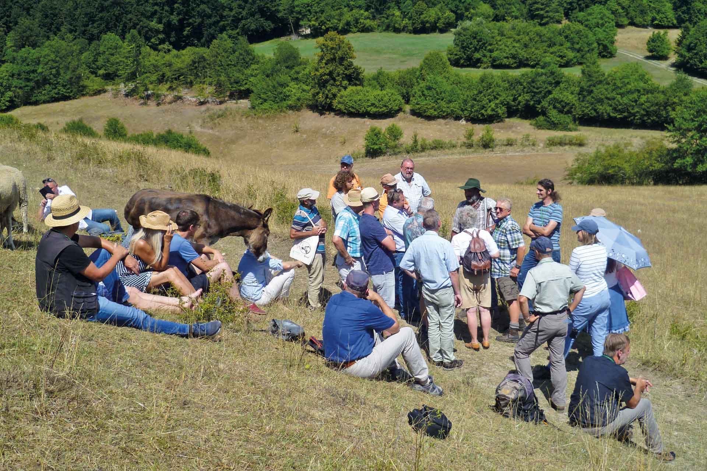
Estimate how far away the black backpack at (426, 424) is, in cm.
468.4
